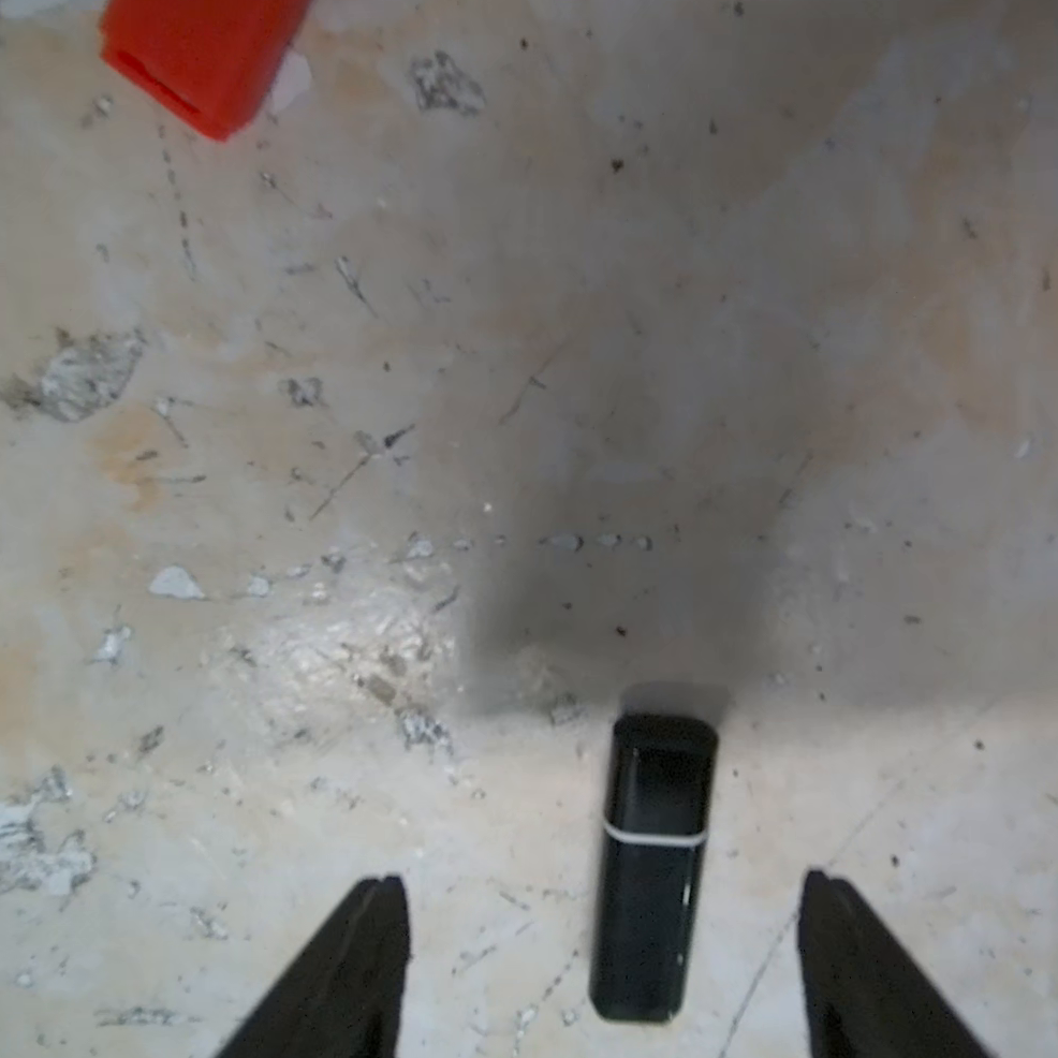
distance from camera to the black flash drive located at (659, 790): 11 cm
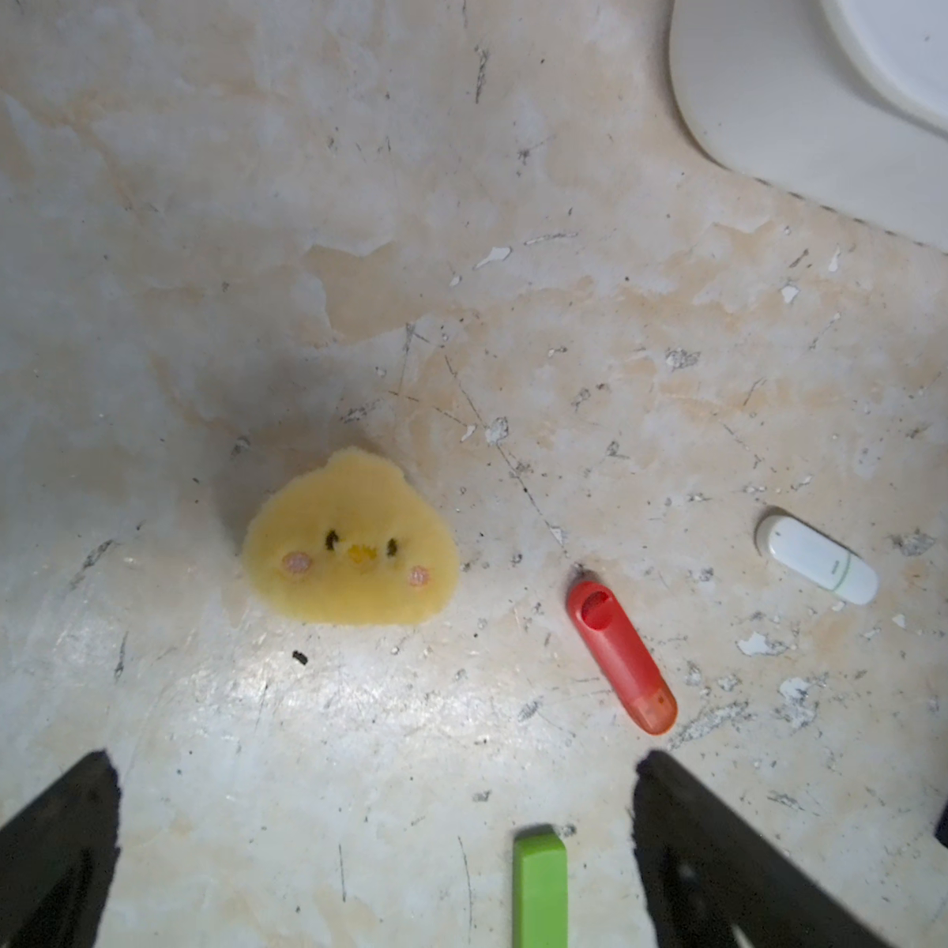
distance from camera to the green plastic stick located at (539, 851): 20 cm
